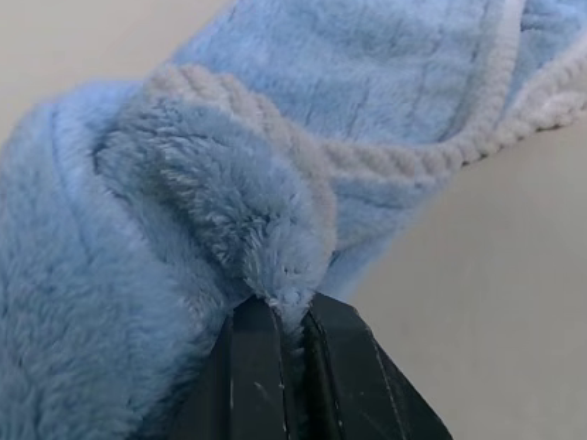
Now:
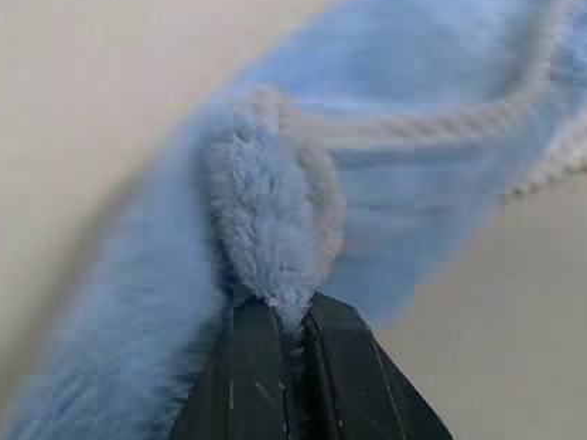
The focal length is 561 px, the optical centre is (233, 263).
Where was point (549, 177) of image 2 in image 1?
[518, 136]
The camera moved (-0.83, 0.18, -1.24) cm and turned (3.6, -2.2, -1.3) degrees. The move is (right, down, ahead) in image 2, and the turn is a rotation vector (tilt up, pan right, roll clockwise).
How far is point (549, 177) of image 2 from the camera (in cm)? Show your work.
Match in image 1: (518, 136)
Lens distortion: small
Without the rotation = (518, 136) rotated by (-3.6, 2.2, 1.3) degrees = (544, 177)
Shift in x = 544 - 549 = -5 px, too small to triangulate
Estimated depth ≈ 16.9 cm
